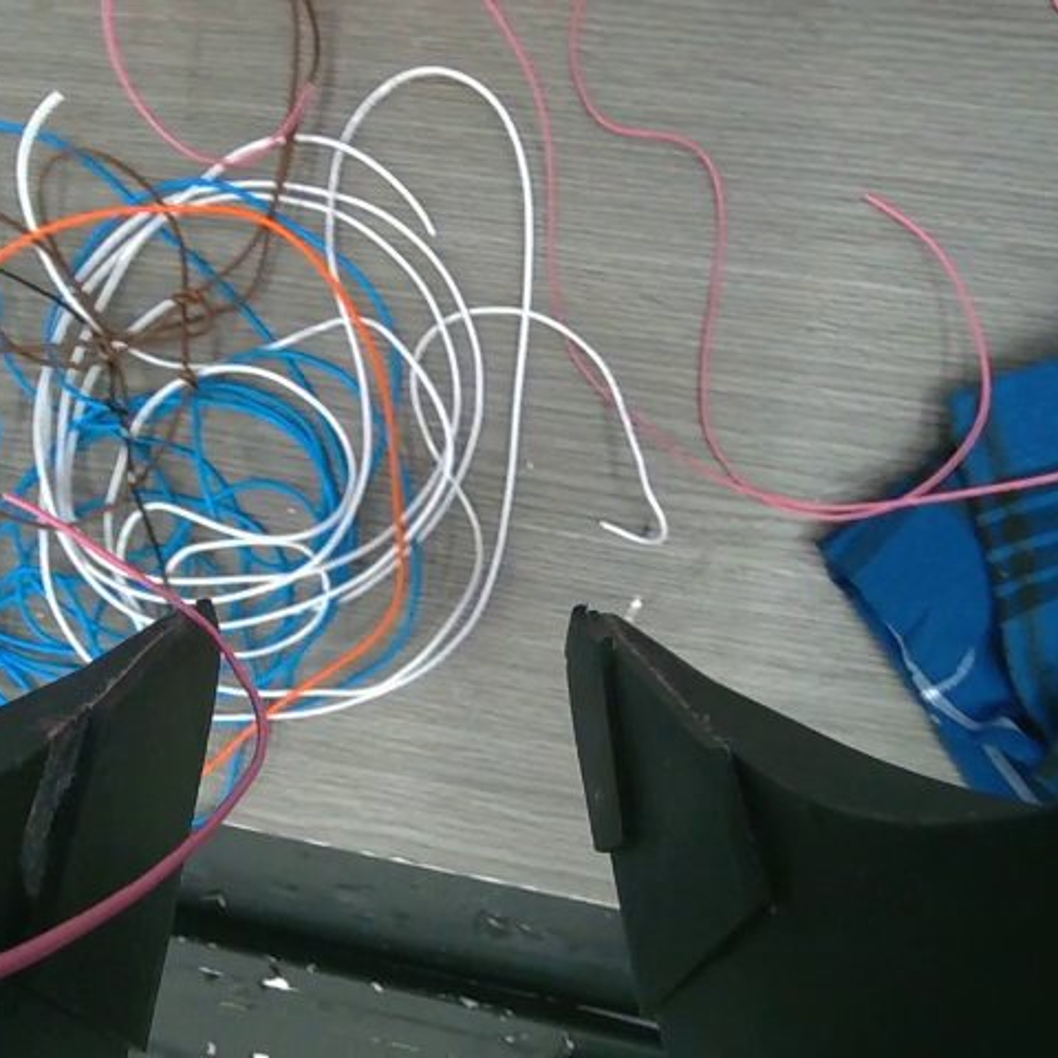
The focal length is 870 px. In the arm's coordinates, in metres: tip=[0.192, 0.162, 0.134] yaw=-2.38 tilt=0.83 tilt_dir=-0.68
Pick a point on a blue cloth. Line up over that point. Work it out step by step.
Blue cloth: at (986, 596)
Going straight down, the gripper lands at: (460, 567)
Error right in the picture ≈ 0.147 m
Error up in the picture ≈ -0.004 m
Picture right, in the arm's axes = (cos(yaw), sin(yaw)) = (cos(-2.38), sin(-2.38)) = (-0.724, -0.690)
Picture up, in the arm's axes = (-sin(yaw), cos(yaw)) = (0.690, -0.724)
Move = error right × picture right + error up × picture up = 0.147 × (-0.724, -0.690) + (-0.004) × (0.690, -0.724) = (-0.109, -0.099) m
New position = tip + move = (0.192, 0.162) + (-0.109, -0.099) = (0.083, 0.063) m
Distance to move = √((-0.109)² + (-0.099)²) = 0.147 m
Lined up to begin with (within 0.02 m)? 0.147 ≥ 0.02, so no
